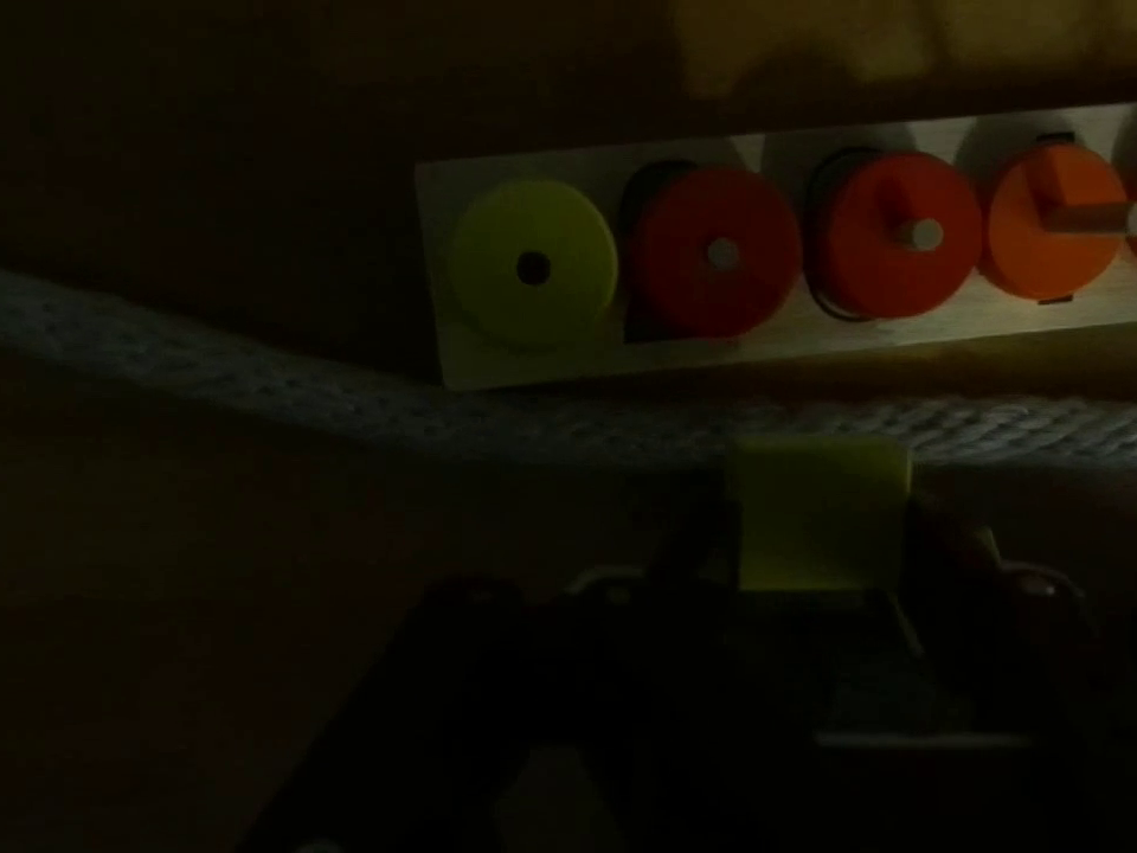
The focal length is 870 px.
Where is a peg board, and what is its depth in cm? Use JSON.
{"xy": [473, 361], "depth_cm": 20.8}
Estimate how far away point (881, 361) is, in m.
0.229
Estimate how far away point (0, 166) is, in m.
0.200
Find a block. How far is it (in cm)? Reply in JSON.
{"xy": [823, 515], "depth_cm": 15.9}
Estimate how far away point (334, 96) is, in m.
0.204
